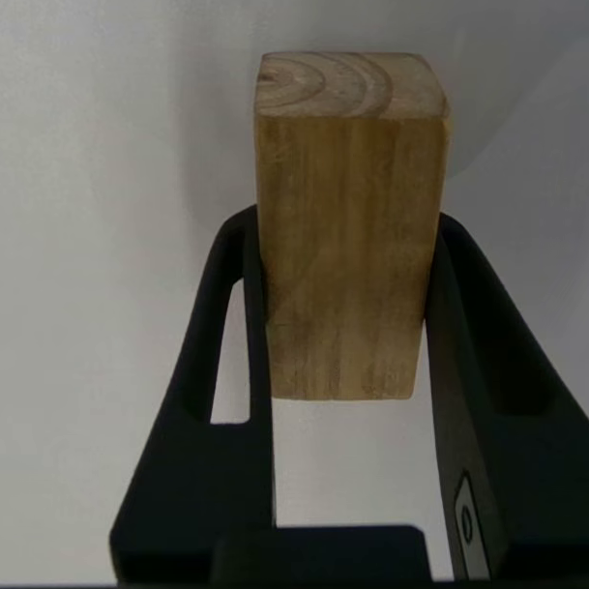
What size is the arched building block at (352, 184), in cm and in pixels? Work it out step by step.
Physical size ~ 6.6 cm
Endpoints: (352, 53), (352, 399)
Size in the image = 399 - 53 = 346 px
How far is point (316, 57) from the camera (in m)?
0.117
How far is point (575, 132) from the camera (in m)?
0.123
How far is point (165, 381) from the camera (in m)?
0.169
